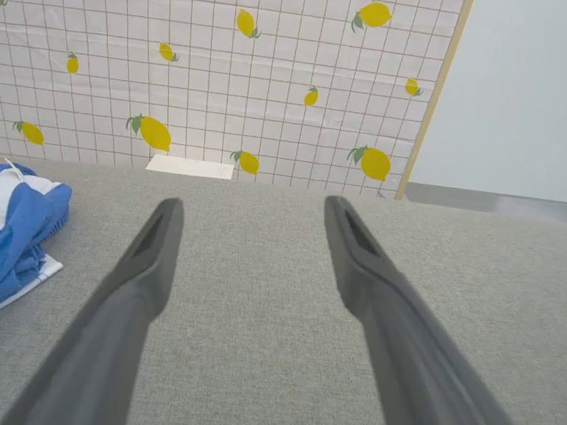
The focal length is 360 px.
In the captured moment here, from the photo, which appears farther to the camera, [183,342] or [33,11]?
[33,11]

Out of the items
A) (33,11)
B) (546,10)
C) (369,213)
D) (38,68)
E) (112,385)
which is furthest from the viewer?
(546,10)

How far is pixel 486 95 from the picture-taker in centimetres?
102.4

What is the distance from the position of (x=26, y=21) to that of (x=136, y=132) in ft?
1.179

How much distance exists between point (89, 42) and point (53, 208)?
69.2 centimetres

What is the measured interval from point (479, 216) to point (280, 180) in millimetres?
568

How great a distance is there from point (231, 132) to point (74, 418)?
893 millimetres

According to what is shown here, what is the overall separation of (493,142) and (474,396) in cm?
122.3

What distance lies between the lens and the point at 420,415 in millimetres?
60

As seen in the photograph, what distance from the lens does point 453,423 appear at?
5.6 cm

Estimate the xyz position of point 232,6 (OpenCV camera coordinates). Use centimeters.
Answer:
(-11.2, -45.9, 74.5)

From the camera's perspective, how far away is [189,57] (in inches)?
31.38

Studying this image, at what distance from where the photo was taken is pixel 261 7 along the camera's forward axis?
751 millimetres

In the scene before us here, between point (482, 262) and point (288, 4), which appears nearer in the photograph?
point (482, 262)

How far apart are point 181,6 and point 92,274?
69.5 cm

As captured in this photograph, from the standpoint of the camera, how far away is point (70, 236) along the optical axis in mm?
299

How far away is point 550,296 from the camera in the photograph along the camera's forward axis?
0.350 metres

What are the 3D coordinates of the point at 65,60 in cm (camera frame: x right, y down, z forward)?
(-53.0, -37.1, 77.9)

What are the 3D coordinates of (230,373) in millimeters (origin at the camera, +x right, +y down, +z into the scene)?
(-34, 100, 226)

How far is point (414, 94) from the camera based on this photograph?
34.46 inches

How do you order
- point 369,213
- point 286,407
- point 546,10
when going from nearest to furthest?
point 286,407
point 369,213
point 546,10

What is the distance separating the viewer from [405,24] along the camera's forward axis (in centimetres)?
79.0
